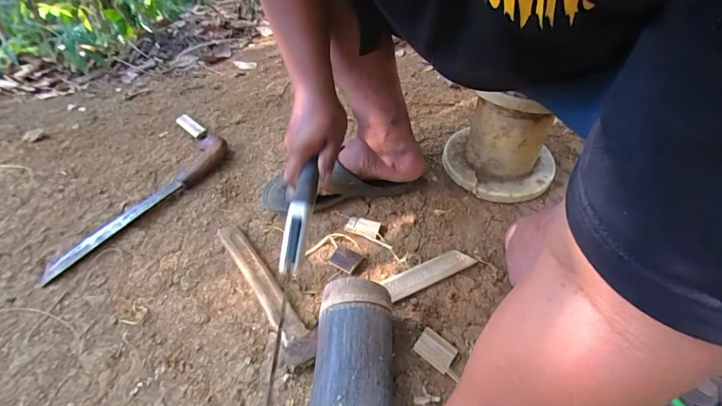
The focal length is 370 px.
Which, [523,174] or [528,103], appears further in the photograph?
[523,174]

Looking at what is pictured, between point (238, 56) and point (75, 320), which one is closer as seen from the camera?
point (75, 320)

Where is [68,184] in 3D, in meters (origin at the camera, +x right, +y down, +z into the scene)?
(-0.594, -0.037, 0.744)

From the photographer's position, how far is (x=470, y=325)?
1.651 feet

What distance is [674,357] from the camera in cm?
15.3

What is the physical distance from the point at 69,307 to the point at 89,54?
1.15 metres

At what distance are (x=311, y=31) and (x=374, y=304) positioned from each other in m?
0.34

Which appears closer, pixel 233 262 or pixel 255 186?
pixel 233 262

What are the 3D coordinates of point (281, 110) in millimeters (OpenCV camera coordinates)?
(-195, -227, 900)

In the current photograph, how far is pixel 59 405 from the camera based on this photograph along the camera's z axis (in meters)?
0.47

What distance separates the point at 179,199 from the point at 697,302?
2.374 feet

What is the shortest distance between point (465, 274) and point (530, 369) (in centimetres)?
36.4

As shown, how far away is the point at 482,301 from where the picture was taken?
527 millimetres

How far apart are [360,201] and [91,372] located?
45.6cm

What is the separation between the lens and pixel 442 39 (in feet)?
0.97

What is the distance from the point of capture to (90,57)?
129.3 cm

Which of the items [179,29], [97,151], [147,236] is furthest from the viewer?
[179,29]

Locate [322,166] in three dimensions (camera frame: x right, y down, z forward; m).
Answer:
(-0.049, -0.047, 0.473)

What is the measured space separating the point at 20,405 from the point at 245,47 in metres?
1.16

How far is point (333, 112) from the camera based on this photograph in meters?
0.47

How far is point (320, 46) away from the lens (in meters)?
0.46

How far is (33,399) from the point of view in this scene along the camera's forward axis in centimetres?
47.0

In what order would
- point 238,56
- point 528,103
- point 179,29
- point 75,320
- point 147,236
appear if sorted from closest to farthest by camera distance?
point 528,103, point 75,320, point 147,236, point 238,56, point 179,29
